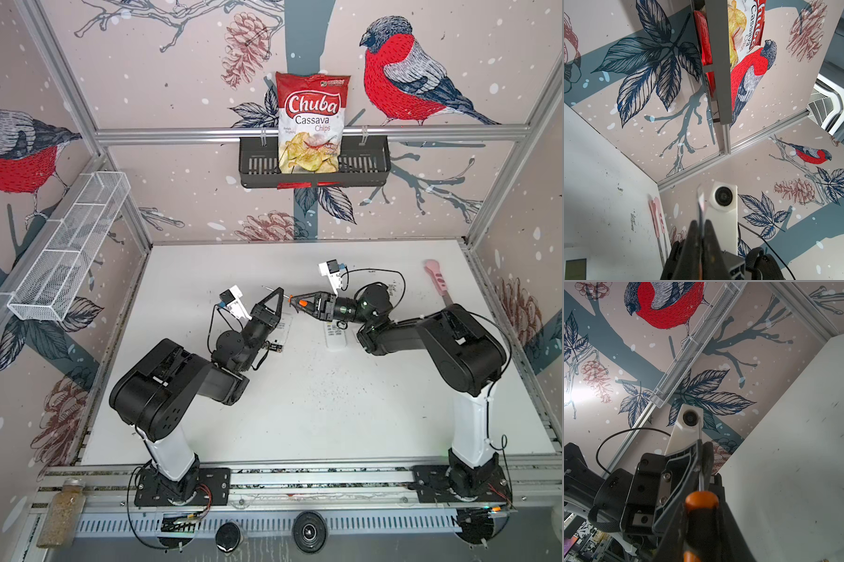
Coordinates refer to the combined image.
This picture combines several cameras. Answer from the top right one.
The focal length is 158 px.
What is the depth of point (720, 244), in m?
0.189
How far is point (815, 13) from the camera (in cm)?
53.9
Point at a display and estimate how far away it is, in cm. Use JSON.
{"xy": [573, 264], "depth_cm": 22.5}
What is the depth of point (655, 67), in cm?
45.6
